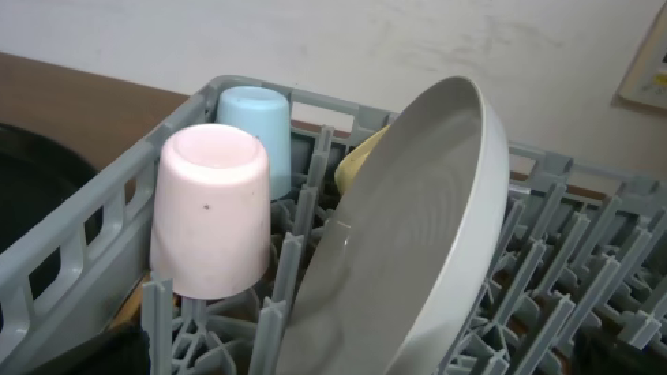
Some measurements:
### Could you check if point (319, 137) is closer to the camera than 20 cm? (yes/no)
No.

### Tell me the distance from the viewpoint to point (188, 240). A rough figure will do.
About 25 cm.

### Estimate the camera's range to point (386, 141). A rough figure will do.
About 28 cm.

### Quick check: how far is point (386, 141) from point (188, 240)? A rough figure will do.
About 13 cm.

### Is point (355, 291) in front of point (664, 165), as seen from the camera? (yes/no)
Yes.

### what depth is point (318, 26) at
A rough figure will do.
About 56 cm.

